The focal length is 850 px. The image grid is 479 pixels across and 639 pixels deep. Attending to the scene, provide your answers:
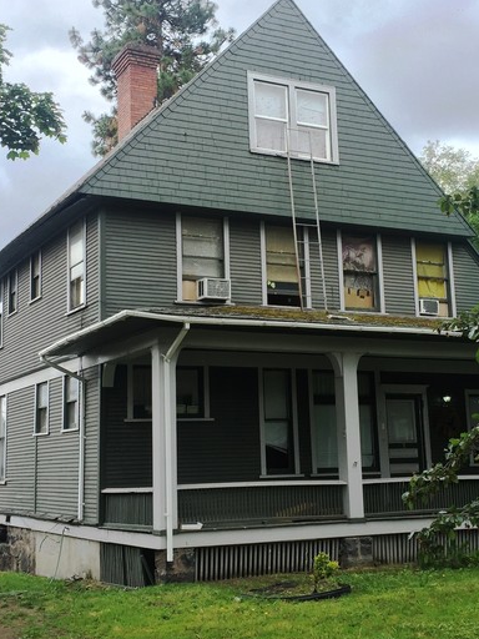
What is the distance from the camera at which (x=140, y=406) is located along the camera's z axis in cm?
1486

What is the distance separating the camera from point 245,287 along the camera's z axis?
16.3m

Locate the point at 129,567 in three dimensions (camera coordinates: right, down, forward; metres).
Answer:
(-1.68, 3.75, 13.05)

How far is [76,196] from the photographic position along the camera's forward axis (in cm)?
1481

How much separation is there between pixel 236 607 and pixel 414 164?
1204 cm

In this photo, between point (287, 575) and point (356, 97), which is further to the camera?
point (356, 97)

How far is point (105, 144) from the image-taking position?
1493 inches

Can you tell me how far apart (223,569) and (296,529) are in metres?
1.27

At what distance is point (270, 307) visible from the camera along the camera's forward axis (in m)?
15.7

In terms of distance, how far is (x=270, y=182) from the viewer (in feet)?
55.5

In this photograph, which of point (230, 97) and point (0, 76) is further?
point (230, 97)

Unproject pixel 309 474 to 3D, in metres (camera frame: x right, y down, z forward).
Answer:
(1.33, 2.93, 16.24)

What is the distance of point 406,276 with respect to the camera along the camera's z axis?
18.2 m

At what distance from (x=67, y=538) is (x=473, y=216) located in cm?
1237

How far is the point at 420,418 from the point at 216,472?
16.5ft

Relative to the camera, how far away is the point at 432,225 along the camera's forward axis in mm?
18419

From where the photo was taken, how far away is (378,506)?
14236 millimetres

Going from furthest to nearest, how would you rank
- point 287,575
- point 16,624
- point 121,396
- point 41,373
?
point 41,373
point 121,396
point 287,575
point 16,624

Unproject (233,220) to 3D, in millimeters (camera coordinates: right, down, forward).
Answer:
(-110, -1916, 16443)

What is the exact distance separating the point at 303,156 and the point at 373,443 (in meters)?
6.02

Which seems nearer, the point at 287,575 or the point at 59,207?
the point at 287,575

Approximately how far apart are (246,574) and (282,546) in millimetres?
786

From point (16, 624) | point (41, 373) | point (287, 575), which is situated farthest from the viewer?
point (41, 373)
